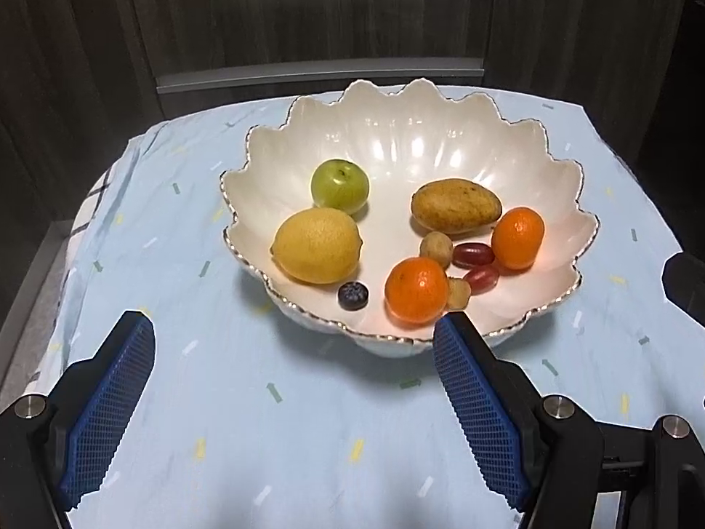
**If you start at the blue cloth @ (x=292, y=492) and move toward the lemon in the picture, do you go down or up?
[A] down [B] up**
B

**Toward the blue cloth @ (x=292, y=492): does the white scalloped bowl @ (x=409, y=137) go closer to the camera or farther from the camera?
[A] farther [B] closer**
B

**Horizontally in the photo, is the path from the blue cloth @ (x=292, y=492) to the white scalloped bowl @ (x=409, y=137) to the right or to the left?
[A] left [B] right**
B

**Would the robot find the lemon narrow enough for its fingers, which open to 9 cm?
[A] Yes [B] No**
A

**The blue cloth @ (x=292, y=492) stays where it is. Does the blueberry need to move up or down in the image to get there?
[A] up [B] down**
B

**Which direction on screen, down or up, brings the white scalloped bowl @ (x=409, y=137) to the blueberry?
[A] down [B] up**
A

